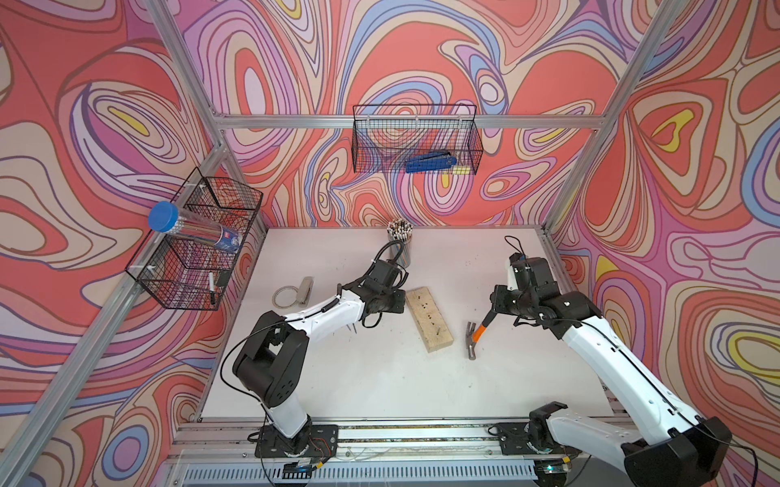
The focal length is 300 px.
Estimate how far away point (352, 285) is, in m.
0.671
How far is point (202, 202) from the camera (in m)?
0.822
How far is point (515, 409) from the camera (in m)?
0.808
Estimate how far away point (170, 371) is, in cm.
75.1
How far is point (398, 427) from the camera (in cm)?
78.2
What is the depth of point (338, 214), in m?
1.216
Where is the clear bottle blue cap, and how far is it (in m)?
(165, 216), 0.630 m
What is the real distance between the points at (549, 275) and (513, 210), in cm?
70.4
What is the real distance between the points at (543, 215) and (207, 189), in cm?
121.5
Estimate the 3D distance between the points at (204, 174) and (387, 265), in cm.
59.2
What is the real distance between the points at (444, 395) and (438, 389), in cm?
2.1
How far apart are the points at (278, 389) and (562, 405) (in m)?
0.605
